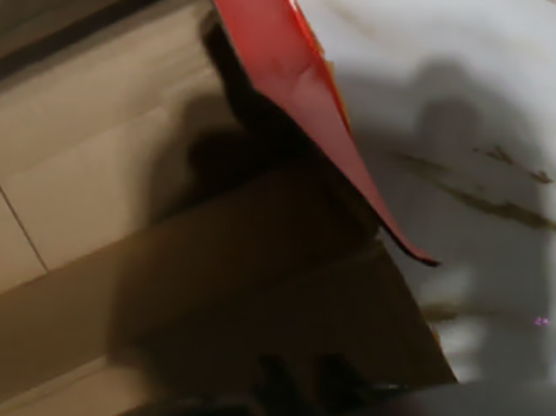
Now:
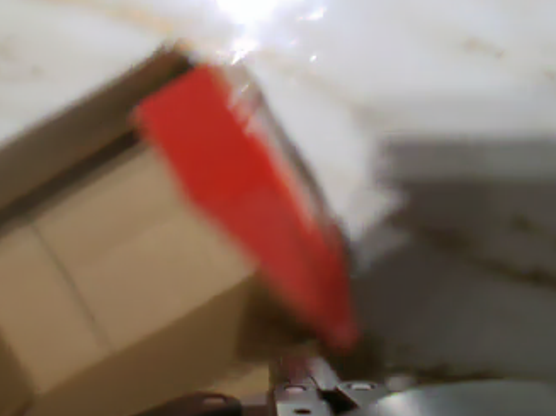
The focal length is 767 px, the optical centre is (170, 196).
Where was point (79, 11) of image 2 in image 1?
out of view
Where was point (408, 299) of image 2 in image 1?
hidden
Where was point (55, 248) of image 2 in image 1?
out of view
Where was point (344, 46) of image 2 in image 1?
out of view
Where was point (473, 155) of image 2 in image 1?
[454, 74]
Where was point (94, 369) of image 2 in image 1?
[23, 288]
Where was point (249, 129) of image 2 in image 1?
[287, 1]
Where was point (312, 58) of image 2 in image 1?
out of view
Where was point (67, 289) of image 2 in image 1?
out of view
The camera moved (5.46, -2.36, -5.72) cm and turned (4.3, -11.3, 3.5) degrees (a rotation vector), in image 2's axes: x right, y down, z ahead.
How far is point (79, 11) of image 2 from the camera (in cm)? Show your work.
Same point in image 1: out of view, so can't triangulate
Estimated depth ≈ 45.3 cm
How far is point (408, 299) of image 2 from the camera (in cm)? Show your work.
Same point in image 1: hidden, so can't triangulate
Estimated depth ≈ 45.6 cm
